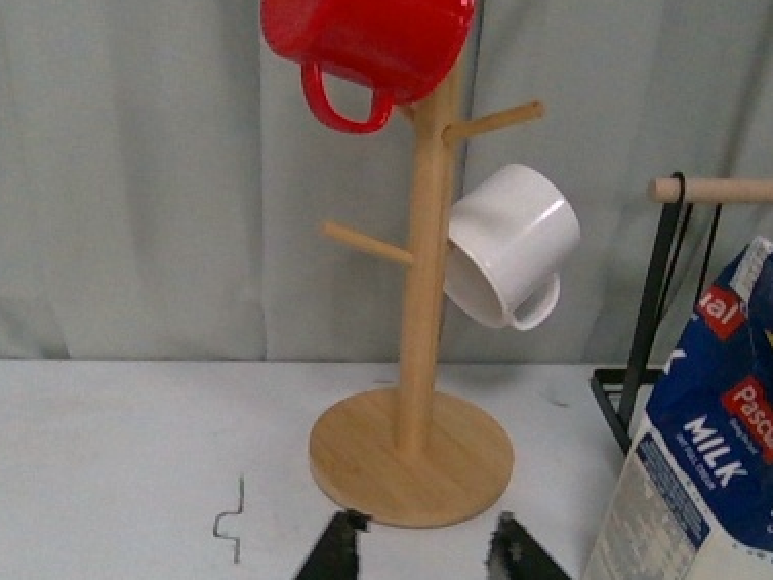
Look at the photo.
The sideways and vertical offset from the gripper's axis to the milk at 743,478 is 15.1 centimetres to the right and 13.4 centimetres down.
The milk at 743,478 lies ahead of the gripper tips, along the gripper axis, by 17.2 centimetres.
